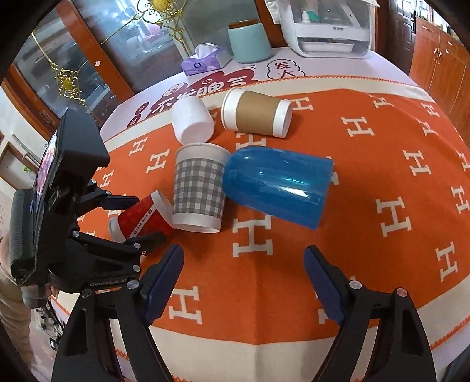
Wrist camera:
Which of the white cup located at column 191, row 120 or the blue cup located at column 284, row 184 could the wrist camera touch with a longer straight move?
the white cup
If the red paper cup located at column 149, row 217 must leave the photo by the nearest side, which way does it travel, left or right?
left
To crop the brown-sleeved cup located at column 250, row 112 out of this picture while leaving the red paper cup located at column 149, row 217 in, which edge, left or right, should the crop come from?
right
